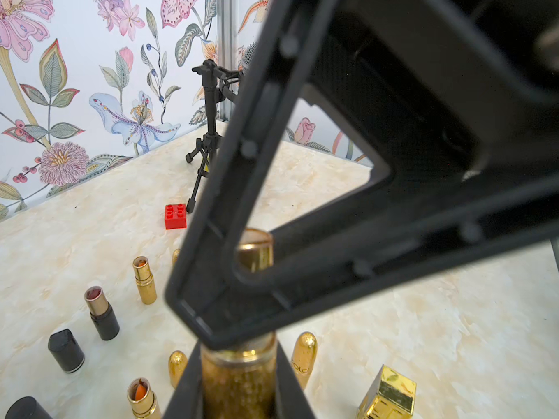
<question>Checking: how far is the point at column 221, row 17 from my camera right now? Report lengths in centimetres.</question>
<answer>It's 68.3 centimetres away.</answer>
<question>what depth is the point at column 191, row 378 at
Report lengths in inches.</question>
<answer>I'd estimate 2.9 inches.</answer>
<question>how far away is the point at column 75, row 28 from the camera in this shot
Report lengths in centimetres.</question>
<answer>Depth: 41.1 centimetres.</answer>
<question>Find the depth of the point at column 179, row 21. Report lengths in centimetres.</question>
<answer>The depth is 58.7 centimetres.</answer>
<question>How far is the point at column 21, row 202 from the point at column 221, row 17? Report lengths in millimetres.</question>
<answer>About 604 millimetres apart.</answer>
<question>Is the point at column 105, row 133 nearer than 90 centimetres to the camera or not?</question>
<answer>Yes</answer>
